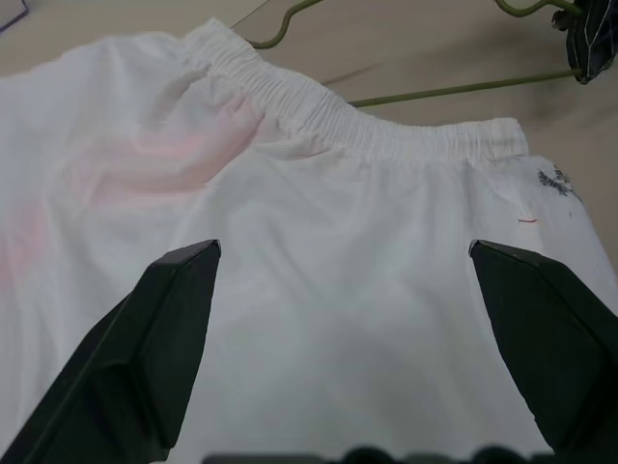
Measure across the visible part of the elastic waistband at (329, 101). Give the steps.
Physical span ≈ 21.8 cm
Opposite edges: (186, 54), (497, 158)
Span in pixels = √((497 − 186)² + (158 − 54)²) = 328 px
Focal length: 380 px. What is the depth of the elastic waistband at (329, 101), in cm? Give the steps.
Depth = focal length × physical span ÷ span in pixels = 380 × 21.8 ÷ 328 = 25.3 cm
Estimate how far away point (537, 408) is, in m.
0.076
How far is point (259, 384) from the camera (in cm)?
15.3
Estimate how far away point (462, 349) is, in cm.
16.5
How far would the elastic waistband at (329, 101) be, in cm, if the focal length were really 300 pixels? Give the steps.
Depth = focal length × physical span ÷ span in pixels = 300 × 21.8 ÷ 328 = 19.9 cm
